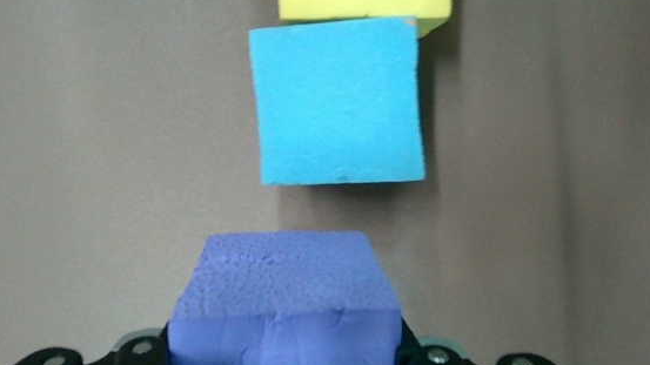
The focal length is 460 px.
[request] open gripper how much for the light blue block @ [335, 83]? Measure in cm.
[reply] About 5.9 centimeters, judging by the image.
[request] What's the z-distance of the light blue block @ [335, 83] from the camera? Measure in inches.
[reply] I'd estimate 6.5 inches.
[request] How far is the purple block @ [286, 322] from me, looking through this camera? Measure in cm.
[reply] Approximately 10.8 centimeters.
